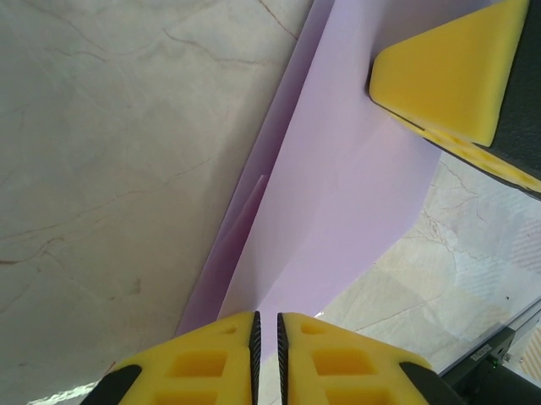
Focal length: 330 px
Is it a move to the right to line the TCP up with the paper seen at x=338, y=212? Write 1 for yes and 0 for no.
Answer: 1
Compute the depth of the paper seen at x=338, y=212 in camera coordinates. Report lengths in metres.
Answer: about 0.121 metres
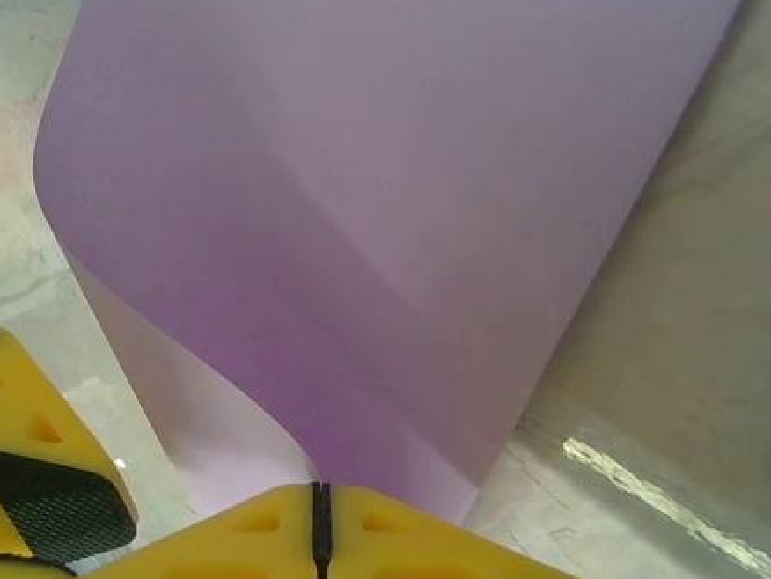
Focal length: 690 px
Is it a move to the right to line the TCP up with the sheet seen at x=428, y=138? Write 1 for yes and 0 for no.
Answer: 1
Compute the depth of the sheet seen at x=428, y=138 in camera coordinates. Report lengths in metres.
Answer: about 0.086 metres
